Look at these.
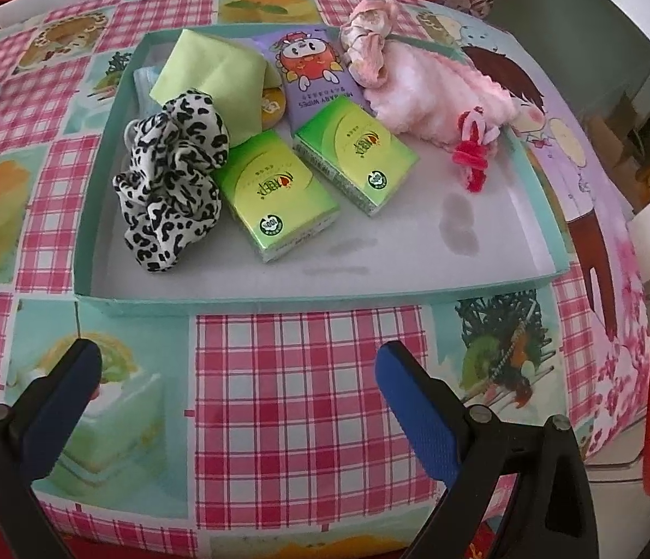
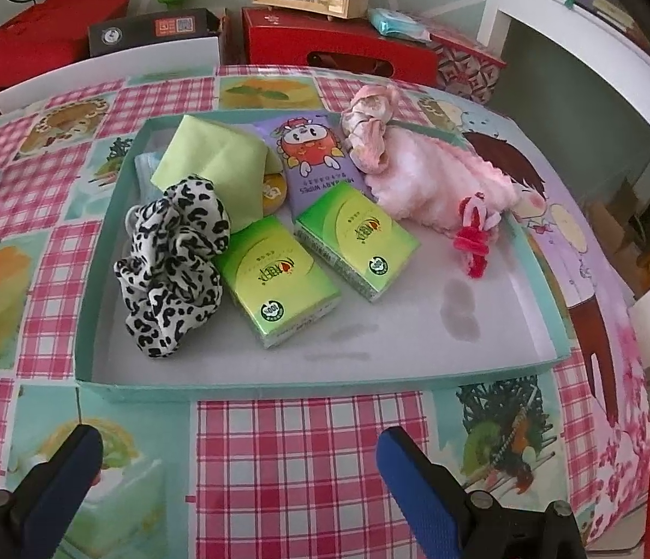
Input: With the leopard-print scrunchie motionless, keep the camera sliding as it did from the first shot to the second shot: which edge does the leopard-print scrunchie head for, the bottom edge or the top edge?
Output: the bottom edge
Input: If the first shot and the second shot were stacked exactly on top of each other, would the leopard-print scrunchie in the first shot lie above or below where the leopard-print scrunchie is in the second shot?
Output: above
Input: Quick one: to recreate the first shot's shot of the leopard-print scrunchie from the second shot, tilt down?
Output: yes
